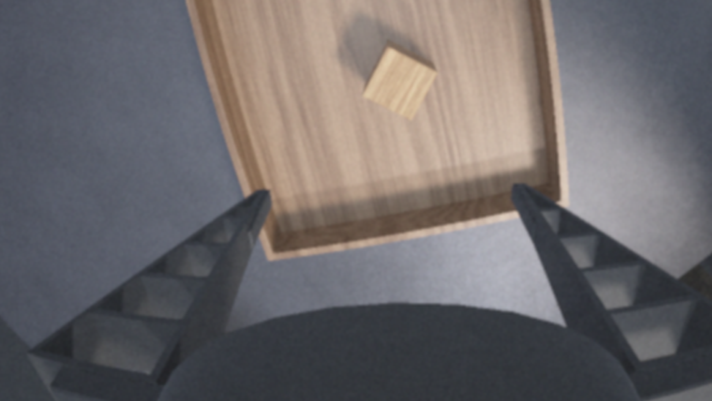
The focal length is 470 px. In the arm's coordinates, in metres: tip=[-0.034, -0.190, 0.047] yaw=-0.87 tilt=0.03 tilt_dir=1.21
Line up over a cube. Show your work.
Cube: pixel (400, 79)
Going straight down, the gripper lands at: (392, 93)
Error right in the image ≈ 0.004 m
Error up in the image ≈ 0.008 m
Image right, in the arm's axes = (cos(yaw), sin(yaw)) = (cos(-0.87), sin(-0.87)) = (0.645, -0.764)
Image up, in the arm's axes = (-sin(yaw), cos(yaw)) = (0.764, 0.645)
Move = error right * image right + error up * image up = 0.004 * (0.645, -0.764) + 0.008 * (0.764, 0.645) = (0.009, 0.002) m
Goal = tip + move = (-0.034, -0.190) + (0.009, 0.002) = (-0.025, -0.188) m
Distance to move = sqrt(0.009^2 + 0.002^2) = 0.009 m
Lined up already (within 0.02 m)? 0.009 < 0.02, so yes
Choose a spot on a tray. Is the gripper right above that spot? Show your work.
Tray: pixel (327, 30)
Going straight down, the gripper lands at: (392, 93)
Error right in the image ≈ -0.038 m
Error up in the image ≈ 0.032 m
Image right, in the arm's axes = (cos(yaw), sin(yaw)) = (cos(-0.87), sin(-0.87)) = (0.645, -0.764)
Image up, in the arm's axes = (-sin(yaw), cos(yaw)) = (0.764, 0.645)
Move = error right * image right + error up * image up = -0.038 * (0.645, -0.764) + 0.032 * (0.764, 0.645) = (0.000, 0.050) m
Goal = tip + move = (-0.034, -0.190) + (0.000, 0.050) = (-0.034, -0.140) m
Distance to move = sqrt(0.000^2 + 0.050^2) = 0.050 m
Lined up (within 0.02 m)? 0.050 >= 0.02, so no
